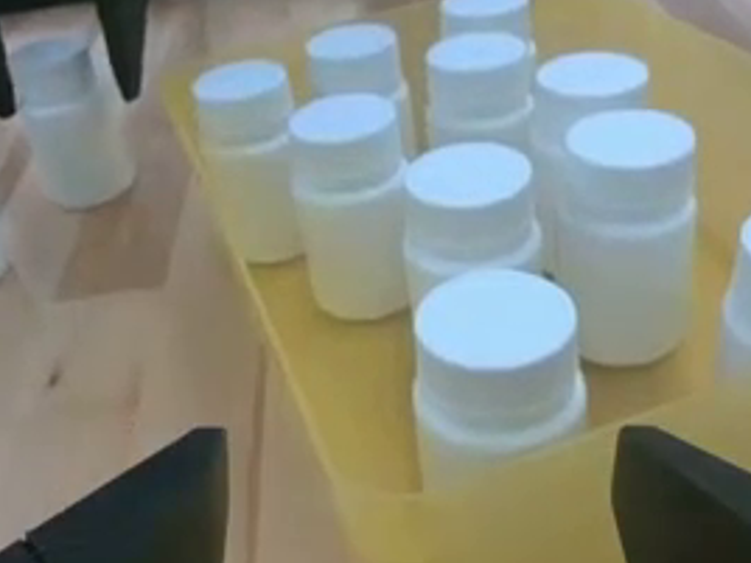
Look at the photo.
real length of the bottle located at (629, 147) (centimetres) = 7.7
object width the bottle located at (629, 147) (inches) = 1.5
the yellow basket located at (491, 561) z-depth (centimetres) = 19.3
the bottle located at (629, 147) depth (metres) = 0.252
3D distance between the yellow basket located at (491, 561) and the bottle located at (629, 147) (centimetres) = 12.4
